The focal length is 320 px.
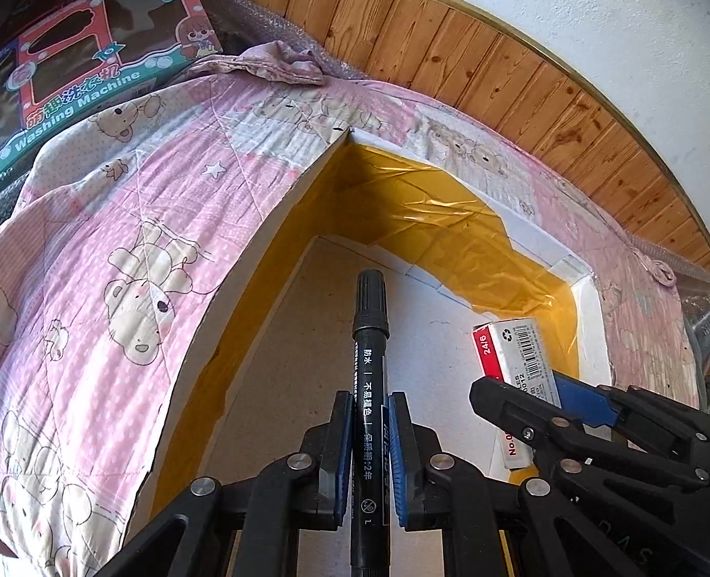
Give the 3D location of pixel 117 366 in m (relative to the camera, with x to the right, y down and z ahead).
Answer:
(-0.180, 0.053, 0.182)

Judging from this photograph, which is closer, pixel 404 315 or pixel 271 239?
pixel 271 239

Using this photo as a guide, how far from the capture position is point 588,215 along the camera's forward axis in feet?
1.77

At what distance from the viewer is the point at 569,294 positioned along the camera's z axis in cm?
22.3

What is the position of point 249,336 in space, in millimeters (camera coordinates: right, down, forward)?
(-67, 29, 188)

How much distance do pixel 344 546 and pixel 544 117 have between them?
70.0cm

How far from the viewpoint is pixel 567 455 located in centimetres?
7.2

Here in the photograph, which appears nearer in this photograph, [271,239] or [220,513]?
[220,513]

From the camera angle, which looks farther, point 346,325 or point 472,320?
point 472,320

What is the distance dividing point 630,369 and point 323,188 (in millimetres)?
518

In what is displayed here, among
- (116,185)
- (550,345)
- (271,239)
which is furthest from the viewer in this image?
(116,185)

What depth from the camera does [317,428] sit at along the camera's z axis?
9.5 cm

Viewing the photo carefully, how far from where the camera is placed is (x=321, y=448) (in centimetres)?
8.4

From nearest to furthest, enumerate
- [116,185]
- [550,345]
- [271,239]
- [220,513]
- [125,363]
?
1. [220,513]
2. [271,239]
3. [125,363]
4. [550,345]
5. [116,185]

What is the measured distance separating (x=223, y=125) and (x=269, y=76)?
0.419ft

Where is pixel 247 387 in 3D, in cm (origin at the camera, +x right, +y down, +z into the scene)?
(-7.7, 6.9, 20.8)

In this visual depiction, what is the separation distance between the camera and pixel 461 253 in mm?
252

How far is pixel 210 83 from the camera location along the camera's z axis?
1.149ft

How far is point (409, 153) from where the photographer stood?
0.20 meters

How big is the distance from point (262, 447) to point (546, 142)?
681 mm

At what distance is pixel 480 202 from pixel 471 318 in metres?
0.13

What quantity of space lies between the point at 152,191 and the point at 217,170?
2.94 inches

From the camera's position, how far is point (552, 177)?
1.754 ft
